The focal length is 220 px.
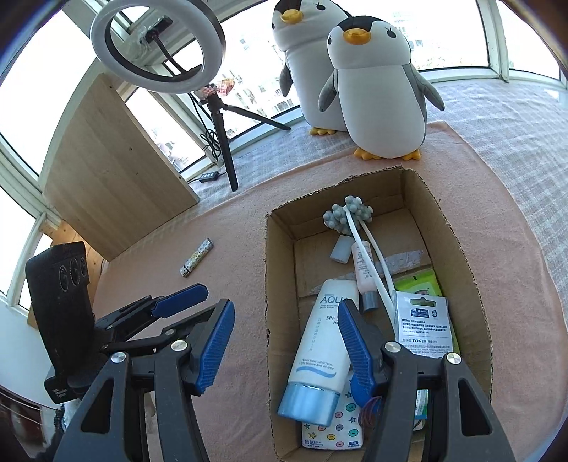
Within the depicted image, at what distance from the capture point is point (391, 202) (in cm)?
23.2

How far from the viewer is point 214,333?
0.086 m

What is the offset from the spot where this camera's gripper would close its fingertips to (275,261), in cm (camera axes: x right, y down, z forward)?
(-1.1, -2.1, 9.9)

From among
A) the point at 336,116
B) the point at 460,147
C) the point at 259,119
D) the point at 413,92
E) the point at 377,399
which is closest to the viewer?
the point at 377,399

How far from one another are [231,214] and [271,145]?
196 millimetres

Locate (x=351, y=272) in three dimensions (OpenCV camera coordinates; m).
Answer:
(0.072, 0.027, 0.230)

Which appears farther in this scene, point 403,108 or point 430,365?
point 403,108

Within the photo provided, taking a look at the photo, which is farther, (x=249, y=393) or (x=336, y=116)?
(x=336, y=116)

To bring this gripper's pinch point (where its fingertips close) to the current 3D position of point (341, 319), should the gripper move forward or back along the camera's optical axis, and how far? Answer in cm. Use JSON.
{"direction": "back", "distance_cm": 2.1}

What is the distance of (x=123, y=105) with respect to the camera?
28.8cm

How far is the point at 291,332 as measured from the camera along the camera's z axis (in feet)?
0.684

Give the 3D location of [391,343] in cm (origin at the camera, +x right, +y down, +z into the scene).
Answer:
(4.3, 3.9, 7.5)

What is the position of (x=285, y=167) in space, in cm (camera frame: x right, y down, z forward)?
(0.0, -14.6, 38.8)

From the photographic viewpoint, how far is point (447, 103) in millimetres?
288

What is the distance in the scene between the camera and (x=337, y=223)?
227mm

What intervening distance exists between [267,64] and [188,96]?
0.637ft

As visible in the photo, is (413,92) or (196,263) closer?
(413,92)

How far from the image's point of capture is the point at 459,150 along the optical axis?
23.2 cm

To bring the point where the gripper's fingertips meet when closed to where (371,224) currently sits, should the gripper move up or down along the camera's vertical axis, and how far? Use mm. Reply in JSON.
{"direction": "up", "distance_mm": 63}

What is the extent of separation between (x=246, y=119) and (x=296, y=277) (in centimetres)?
42.8

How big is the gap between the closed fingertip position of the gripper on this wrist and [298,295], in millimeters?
117

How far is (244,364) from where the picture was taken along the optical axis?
0.238 meters

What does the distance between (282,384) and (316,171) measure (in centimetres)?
30.6

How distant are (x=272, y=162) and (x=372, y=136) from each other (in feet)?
0.726

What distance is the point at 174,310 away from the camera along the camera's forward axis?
18.7 cm

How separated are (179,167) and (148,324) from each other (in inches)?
21.31

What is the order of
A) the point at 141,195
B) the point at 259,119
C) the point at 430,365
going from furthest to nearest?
the point at 141,195 > the point at 259,119 > the point at 430,365
